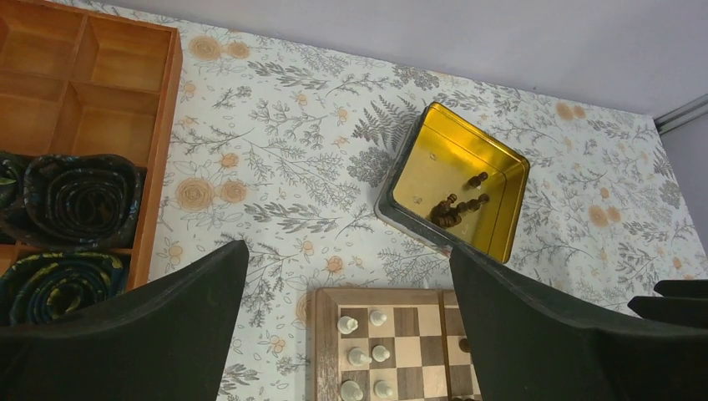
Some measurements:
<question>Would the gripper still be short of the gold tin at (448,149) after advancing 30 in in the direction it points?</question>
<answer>nope</answer>
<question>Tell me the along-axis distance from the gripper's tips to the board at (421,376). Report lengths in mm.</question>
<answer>22 mm</answer>
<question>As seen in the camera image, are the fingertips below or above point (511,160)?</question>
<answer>below</answer>
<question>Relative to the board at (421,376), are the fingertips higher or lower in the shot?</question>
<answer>higher</answer>
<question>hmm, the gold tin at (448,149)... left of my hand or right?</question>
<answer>right</answer>
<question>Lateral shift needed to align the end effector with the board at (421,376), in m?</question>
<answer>0.071 m right</answer>
